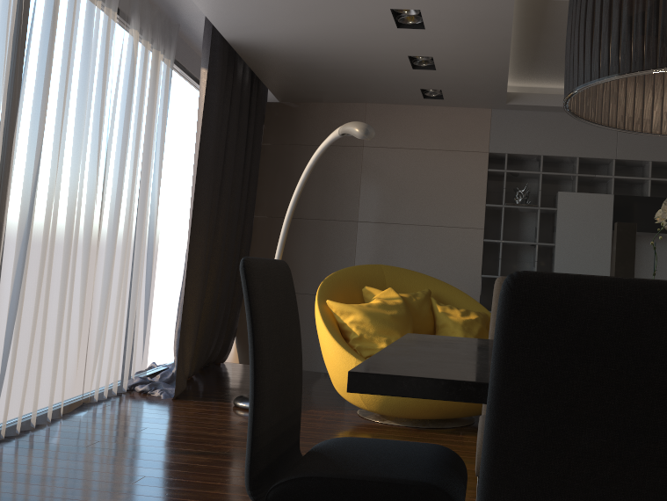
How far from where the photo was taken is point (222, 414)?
497 cm

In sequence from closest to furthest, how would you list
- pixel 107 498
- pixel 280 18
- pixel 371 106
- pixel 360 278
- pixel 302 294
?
pixel 107 498
pixel 280 18
pixel 360 278
pixel 371 106
pixel 302 294

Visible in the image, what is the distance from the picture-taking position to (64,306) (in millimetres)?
4451

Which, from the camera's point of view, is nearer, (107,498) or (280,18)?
(107,498)

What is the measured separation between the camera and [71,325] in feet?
15.3

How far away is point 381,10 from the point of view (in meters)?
4.55

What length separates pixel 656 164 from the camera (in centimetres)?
676

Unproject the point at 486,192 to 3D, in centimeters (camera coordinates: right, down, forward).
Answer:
(138, -53, 687)

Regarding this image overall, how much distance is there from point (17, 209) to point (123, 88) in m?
1.43

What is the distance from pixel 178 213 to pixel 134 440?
2836mm

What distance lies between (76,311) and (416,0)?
2.66 metres

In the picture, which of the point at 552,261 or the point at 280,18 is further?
the point at 552,261

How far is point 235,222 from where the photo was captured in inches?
263

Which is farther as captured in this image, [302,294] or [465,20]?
[302,294]

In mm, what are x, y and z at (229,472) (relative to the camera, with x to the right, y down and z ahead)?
(-462, 1001, 3621)

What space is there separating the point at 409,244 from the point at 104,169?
9.83 feet

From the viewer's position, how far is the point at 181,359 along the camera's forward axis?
5495mm

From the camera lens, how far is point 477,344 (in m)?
2.23

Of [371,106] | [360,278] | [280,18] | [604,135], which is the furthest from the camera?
[371,106]

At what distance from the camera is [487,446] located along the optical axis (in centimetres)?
103

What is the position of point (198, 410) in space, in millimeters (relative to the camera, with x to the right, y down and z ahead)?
(-841, 1006, 5043)

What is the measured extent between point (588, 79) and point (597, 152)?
5290 mm

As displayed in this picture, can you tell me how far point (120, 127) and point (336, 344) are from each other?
1.94m
